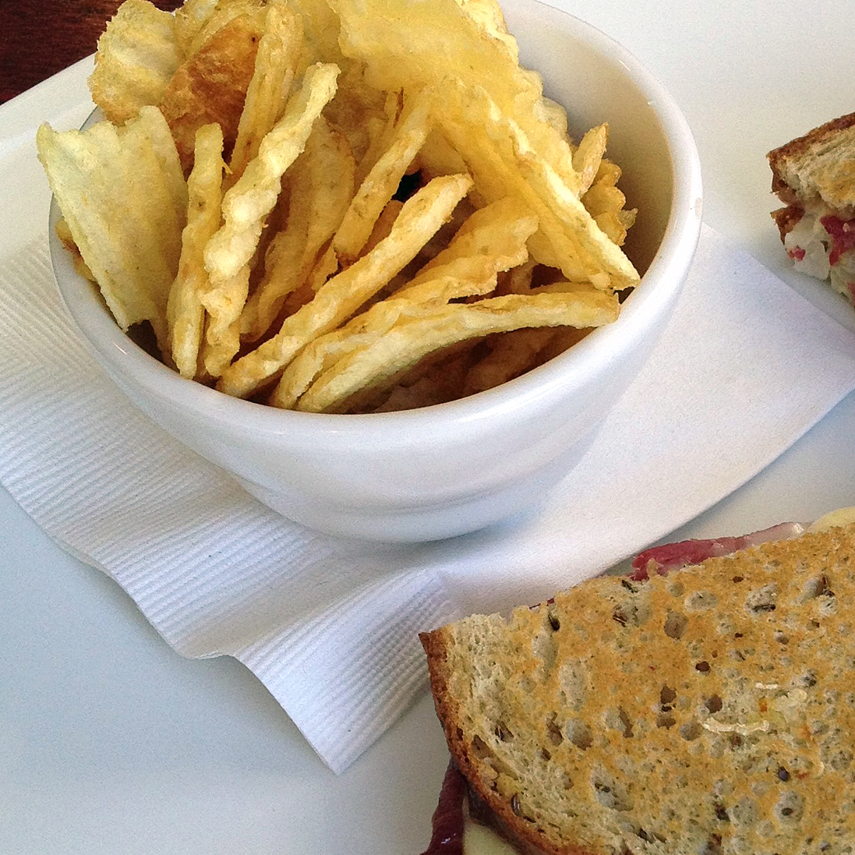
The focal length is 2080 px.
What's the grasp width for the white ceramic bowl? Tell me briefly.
Somewhere near 9.9 cm.
